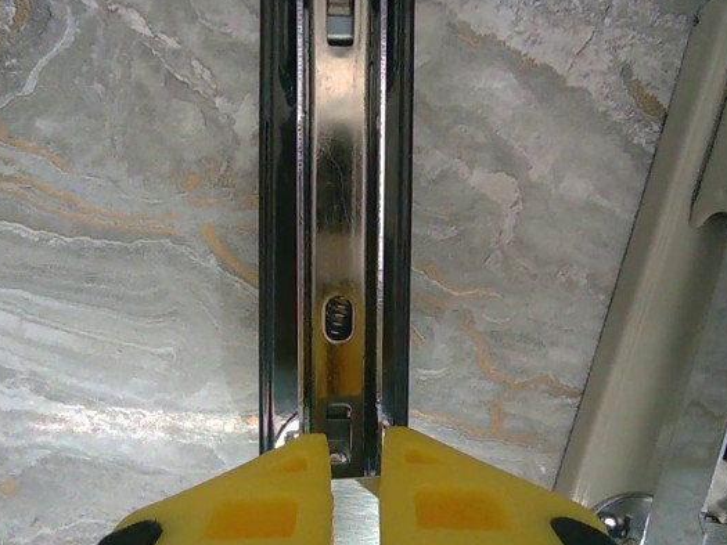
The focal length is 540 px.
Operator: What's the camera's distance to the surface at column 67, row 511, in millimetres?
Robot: 141 mm.
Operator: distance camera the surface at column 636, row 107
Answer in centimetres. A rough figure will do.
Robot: Around 13 cm.
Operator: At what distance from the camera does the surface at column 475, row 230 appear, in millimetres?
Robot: Its depth is about 130 mm.
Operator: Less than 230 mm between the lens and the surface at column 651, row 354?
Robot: yes
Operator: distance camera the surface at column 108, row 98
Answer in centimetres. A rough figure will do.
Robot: Somewhere near 12 cm.
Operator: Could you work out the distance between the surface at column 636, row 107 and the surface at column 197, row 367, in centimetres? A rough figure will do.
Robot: It's about 12 cm.
